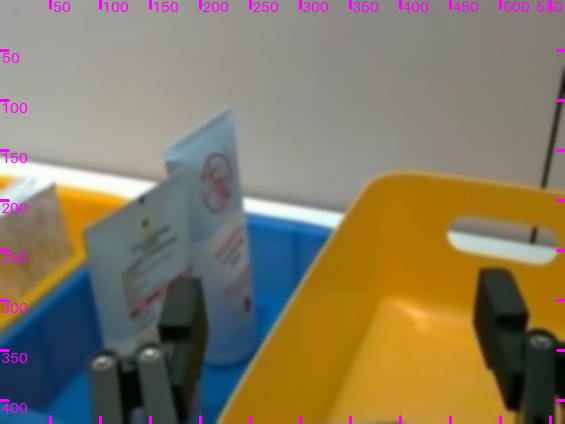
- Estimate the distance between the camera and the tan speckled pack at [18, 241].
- ~45.9cm.
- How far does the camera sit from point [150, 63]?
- ~65.7cm.
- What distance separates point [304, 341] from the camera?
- ~35.2cm.
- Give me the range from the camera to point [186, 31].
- ~62.4cm.
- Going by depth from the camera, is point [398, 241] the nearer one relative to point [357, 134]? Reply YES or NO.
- YES.
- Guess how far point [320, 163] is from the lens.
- ~64.6cm.
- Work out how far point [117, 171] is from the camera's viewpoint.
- ~74.6cm.
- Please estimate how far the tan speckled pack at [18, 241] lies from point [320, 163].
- ~30.3cm.
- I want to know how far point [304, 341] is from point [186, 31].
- ~38.3cm.
